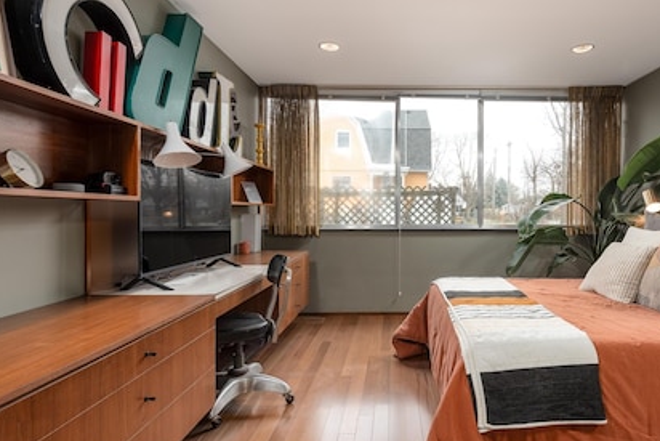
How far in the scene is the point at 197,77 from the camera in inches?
125

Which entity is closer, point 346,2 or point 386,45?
point 346,2

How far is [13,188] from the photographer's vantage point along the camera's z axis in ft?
5.20

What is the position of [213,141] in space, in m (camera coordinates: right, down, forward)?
(-0.80, -0.57, 3.20)

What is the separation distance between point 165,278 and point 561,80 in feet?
12.7

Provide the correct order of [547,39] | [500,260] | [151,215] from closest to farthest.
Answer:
[151,215], [547,39], [500,260]

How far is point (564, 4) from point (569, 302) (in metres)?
1.84

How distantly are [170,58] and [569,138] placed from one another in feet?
12.2

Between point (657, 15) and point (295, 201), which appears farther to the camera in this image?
point (295, 201)

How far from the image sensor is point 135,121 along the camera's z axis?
82.3 inches

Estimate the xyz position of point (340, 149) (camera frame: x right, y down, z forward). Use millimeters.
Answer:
(149, -769, 4586)

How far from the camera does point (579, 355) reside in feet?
5.00

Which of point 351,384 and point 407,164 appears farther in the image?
point 407,164

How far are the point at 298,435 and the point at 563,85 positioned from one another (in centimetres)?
400

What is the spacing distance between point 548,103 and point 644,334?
10.8ft

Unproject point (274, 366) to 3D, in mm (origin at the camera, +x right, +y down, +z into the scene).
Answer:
(-364, 1048, 3166)

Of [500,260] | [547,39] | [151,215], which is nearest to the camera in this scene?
[151,215]

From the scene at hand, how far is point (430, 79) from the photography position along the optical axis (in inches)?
159

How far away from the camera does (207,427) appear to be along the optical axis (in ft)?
7.68

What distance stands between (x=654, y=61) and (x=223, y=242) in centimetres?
395

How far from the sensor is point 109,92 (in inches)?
82.2

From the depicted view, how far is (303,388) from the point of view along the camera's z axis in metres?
2.75

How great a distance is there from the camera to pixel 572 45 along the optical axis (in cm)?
299
